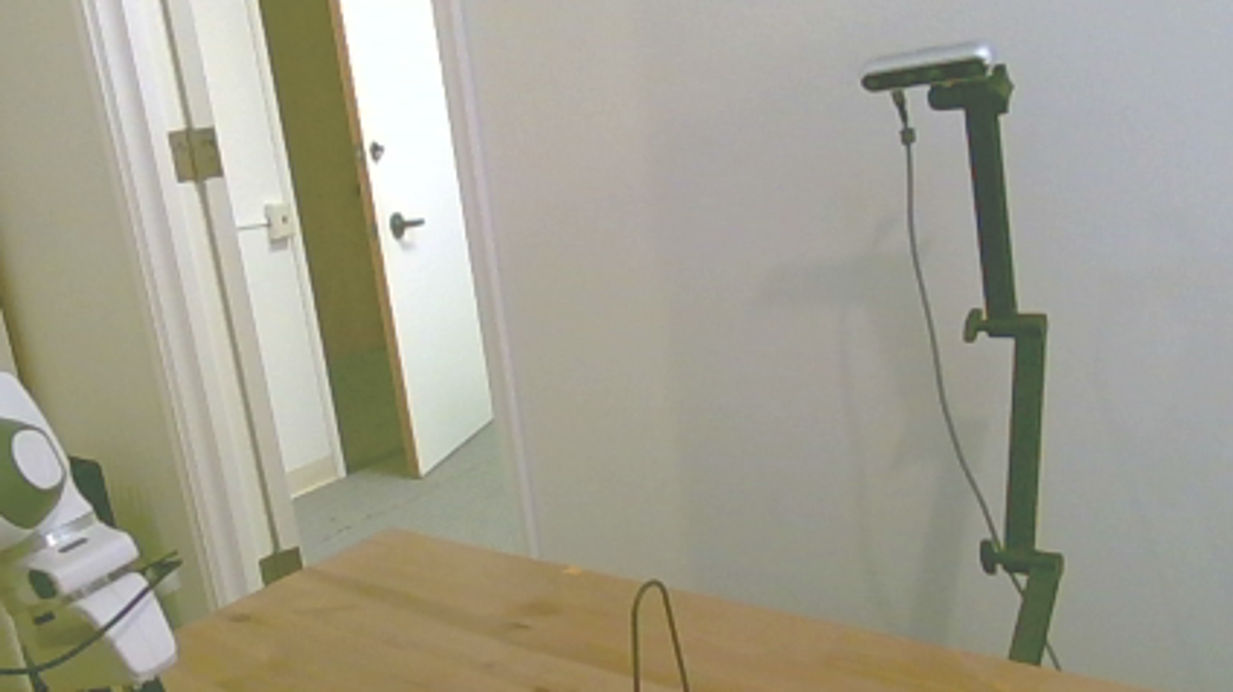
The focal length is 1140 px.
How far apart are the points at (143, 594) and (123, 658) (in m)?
0.05
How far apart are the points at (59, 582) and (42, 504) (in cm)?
6.0
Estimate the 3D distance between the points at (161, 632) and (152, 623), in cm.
0.9
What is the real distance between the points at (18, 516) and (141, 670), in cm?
14.1
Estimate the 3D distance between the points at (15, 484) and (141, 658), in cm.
15.3
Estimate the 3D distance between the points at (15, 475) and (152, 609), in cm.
13.9
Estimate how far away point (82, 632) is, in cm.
85.9
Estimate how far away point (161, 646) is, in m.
0.83
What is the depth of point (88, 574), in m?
0.82
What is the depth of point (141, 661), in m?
0.82
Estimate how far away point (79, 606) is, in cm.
81.4
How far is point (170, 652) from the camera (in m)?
0.83
